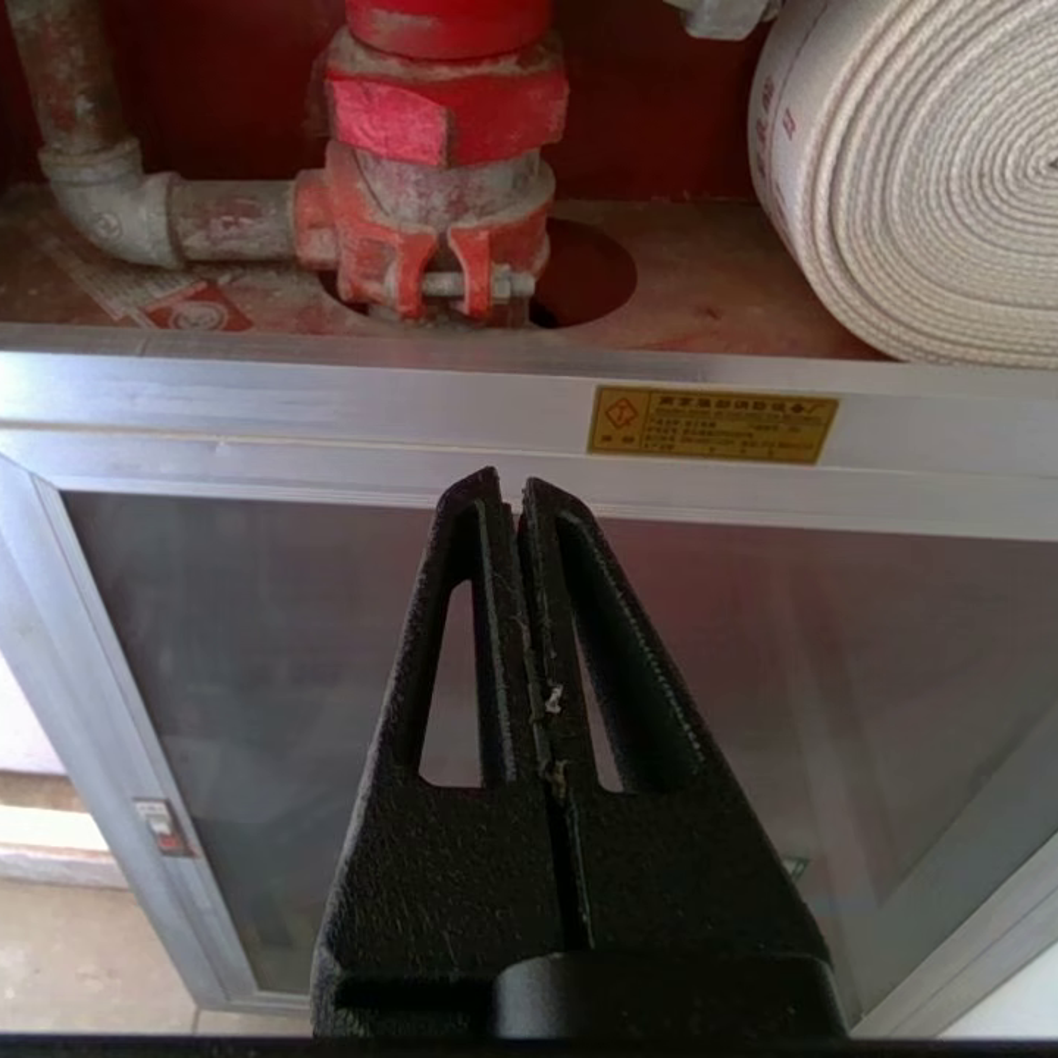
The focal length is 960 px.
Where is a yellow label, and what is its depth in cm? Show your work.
Location: (692, 423)
Opposite edges: (592, 418), (827, 430)
Apparent size = √((827 - 592)² + (430 - 418)²) = 235 px
Actual size ≈ 9.0 cm
Depth = focal length × actual size / apparent size = 960 × 9.0 / 235 = 36.8 cm
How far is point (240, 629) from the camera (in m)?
0.498
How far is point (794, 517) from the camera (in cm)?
40.0
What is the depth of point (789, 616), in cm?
45.5
